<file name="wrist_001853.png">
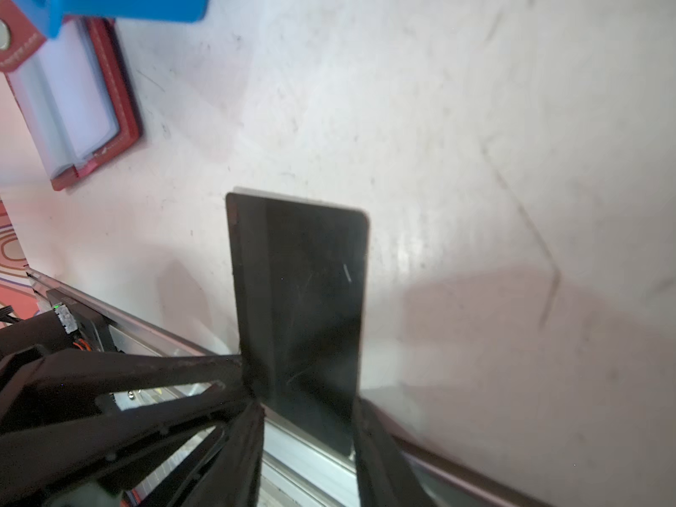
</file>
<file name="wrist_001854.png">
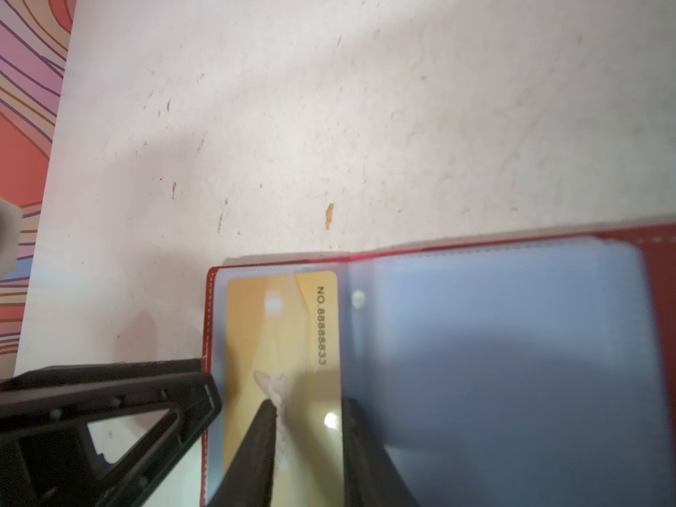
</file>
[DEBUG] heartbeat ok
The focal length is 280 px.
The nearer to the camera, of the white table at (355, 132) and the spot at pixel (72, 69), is the white table at (355, 132).
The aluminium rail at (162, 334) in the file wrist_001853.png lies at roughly 6.8 in from the camera.
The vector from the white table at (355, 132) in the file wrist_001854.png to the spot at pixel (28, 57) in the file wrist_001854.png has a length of 21.5 in.
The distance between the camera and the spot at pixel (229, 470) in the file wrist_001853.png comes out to 2.5 in.
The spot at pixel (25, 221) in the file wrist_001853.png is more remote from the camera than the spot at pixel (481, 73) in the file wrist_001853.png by 10.7 in.
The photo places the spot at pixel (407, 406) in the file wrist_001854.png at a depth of 3.4 in.
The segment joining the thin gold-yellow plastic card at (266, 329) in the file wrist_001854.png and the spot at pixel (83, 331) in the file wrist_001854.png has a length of 8.8 in.
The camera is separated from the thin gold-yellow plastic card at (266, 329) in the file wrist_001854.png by 4.3 in.
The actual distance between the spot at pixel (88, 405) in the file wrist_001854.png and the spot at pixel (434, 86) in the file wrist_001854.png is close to 5.9 in.
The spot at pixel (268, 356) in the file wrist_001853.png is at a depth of 4.4 in.
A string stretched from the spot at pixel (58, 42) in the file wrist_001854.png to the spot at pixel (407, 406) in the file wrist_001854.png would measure 24.7 in.
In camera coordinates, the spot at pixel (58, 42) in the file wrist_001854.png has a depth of 14.8 in.
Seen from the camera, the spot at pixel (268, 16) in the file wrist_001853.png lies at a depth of 2.8 in.
